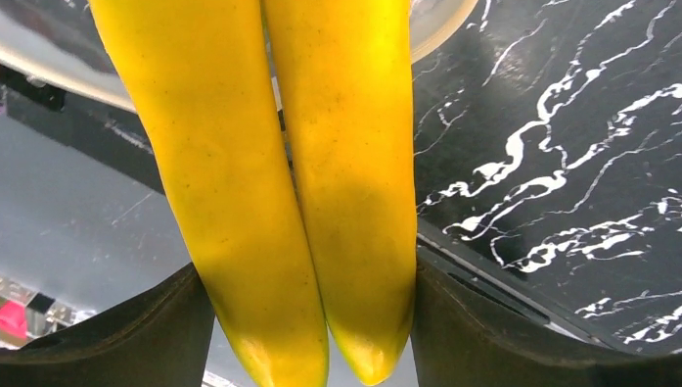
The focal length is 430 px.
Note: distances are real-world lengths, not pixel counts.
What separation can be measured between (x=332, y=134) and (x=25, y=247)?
2.131 feet

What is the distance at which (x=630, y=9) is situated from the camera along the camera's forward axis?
10.36 inches

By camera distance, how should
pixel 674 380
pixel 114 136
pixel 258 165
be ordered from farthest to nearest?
pixel 114 136 > pixel 258 165 > pixel 674 380

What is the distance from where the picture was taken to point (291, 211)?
0.367ft

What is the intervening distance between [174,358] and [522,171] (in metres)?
0.32

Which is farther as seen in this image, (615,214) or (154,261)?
(154,261)

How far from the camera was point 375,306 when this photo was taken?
12.2cm

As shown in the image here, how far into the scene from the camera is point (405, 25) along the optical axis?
101mm

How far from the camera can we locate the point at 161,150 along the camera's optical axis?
9.9 centimetres

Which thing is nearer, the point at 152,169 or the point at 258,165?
the point at 258,165

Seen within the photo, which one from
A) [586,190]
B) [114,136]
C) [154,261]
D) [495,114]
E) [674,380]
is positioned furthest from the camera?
[154,261]

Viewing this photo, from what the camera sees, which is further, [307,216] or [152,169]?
[152,169]

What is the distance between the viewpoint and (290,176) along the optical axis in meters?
0.11

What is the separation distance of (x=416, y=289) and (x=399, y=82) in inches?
2.42

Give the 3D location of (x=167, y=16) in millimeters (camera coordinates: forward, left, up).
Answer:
(83, 34, 35)

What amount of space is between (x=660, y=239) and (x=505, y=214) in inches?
5.01

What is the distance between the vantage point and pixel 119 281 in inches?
22.92

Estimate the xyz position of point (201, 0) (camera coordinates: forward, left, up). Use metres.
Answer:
(0.083, 0.028, 0.038)

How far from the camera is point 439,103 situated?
32.3cm

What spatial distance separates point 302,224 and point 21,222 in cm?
58.7

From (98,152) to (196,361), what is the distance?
0.38m

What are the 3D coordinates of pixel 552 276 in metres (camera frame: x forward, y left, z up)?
(0.420, -0.205, -0.081)

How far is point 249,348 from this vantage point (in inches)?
4.70
